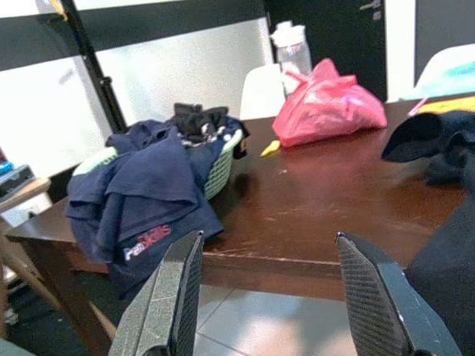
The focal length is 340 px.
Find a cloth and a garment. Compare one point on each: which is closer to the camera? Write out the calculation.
Cloth: at (459, 272), depth ≈ 30.7 cm
Garment: at (428, 134), depth ≈ 47.3 cm
Compare the depths: 30.7 < 47.3
Closer to the camera: cloth
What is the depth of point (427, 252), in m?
0.34
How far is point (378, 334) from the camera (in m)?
0.08
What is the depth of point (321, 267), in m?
0.38
